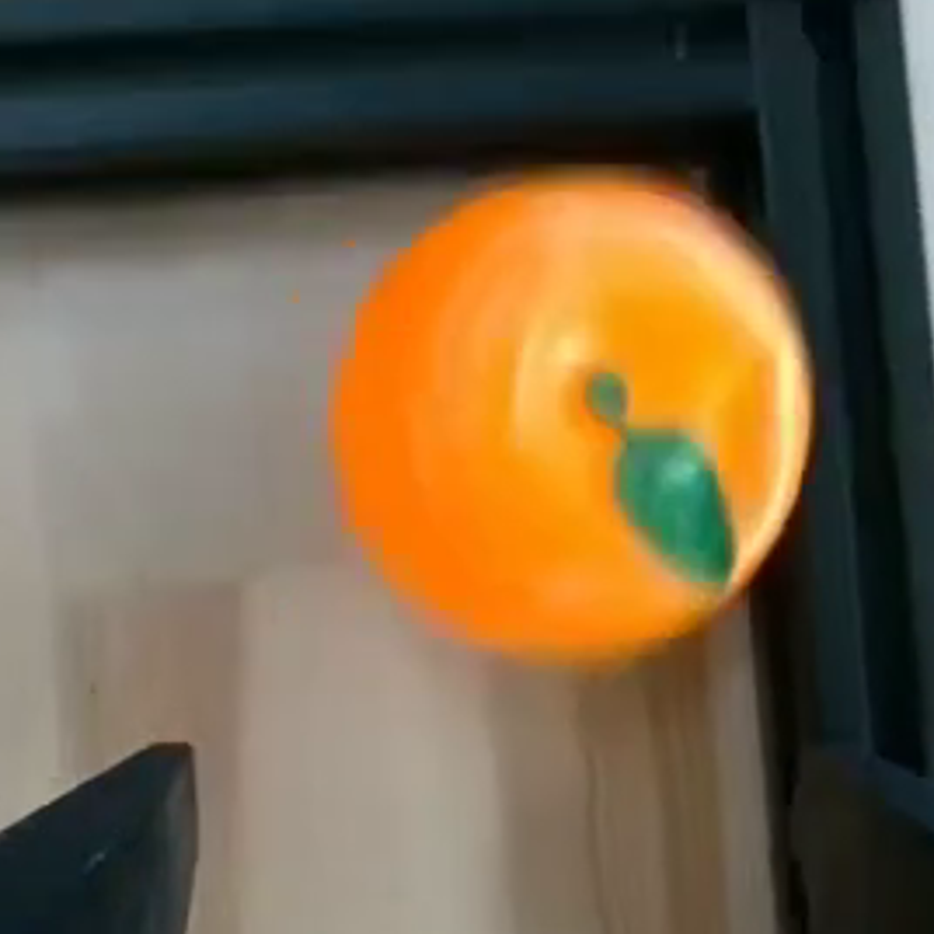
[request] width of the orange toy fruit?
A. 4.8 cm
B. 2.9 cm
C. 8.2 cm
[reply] A
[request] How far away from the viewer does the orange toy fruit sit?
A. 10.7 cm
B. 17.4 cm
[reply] A
